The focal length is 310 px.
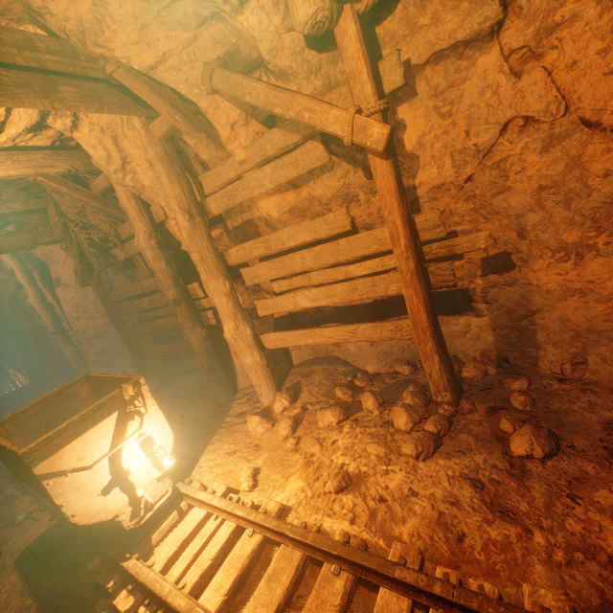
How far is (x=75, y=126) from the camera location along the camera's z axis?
151 inches

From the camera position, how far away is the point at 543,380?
122 inches

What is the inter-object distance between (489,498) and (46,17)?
4.98m

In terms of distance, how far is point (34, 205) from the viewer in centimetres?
539

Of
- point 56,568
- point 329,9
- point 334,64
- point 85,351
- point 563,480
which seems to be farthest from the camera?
point 85,351

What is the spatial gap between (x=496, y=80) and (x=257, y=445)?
443 cm

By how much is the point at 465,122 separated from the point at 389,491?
323cm

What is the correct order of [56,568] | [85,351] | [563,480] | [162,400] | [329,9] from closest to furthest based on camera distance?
[329,9] → [563,480] → [56,568] → [162,400] → [85,351]

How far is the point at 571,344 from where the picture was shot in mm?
2893

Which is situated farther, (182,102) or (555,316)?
(182,102)

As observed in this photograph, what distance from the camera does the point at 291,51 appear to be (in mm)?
2662

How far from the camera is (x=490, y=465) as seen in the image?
2.49 meters

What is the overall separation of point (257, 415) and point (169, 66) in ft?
13.1

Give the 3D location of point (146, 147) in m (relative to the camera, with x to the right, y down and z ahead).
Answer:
(-1.99, -1.98, 3.81)

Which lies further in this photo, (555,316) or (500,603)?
(555,316)

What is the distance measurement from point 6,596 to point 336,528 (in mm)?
3317

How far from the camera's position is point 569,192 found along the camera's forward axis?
8.33ft

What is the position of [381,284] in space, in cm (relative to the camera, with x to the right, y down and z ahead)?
(81, -23, 330)

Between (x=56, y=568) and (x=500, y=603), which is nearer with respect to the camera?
(x=500, y=603)

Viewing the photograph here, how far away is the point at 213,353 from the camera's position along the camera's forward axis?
5262 mm

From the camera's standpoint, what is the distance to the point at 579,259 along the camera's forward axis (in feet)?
8.75

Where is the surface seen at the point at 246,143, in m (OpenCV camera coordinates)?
(-0.66, -1.80, 3.38)

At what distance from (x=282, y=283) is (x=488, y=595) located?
3.29 metres
